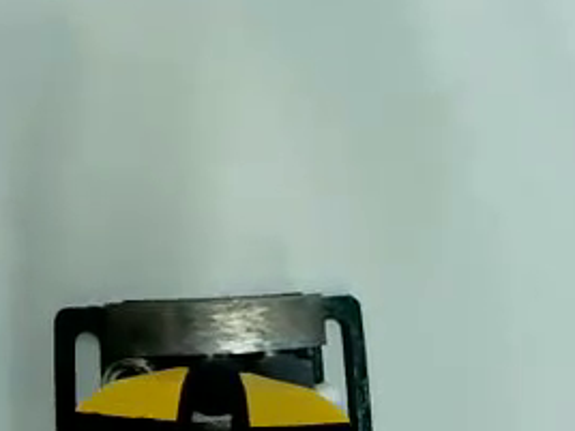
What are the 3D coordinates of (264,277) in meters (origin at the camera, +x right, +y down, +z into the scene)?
(-0.010, 0.029, 0.213)

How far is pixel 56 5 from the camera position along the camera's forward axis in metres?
0.237

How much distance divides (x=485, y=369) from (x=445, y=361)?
2.8cm

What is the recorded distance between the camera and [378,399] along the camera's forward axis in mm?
205

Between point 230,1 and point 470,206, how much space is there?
0.632 ft

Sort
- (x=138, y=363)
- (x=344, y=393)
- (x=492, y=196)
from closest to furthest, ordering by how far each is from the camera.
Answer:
(x=138, y=363) → (x=344, y=393) → (x=492, y=196)

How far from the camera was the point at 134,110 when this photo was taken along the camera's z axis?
22.5 centimetres

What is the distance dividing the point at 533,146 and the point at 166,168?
236 mm

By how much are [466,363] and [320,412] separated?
162 millimetres

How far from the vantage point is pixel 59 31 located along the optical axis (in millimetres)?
232

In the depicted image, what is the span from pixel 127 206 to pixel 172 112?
2.25 inches

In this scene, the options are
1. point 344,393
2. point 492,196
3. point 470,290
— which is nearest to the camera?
point 344,393

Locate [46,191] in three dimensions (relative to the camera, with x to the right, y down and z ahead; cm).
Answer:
(-11.8, -0.9, 20.2)

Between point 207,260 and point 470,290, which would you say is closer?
point 207,260

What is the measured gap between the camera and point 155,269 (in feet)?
0.666

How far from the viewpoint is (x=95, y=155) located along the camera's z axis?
0.213 m

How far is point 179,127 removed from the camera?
0.747 feet

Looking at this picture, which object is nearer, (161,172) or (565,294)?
(161,172)

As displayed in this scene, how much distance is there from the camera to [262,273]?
213mm

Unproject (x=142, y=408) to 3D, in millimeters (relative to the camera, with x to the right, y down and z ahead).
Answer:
(-28, 40, 84)

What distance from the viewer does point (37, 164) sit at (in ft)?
0.672

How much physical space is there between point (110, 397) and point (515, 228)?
242 mm

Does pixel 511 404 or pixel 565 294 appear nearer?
pixel 511 404
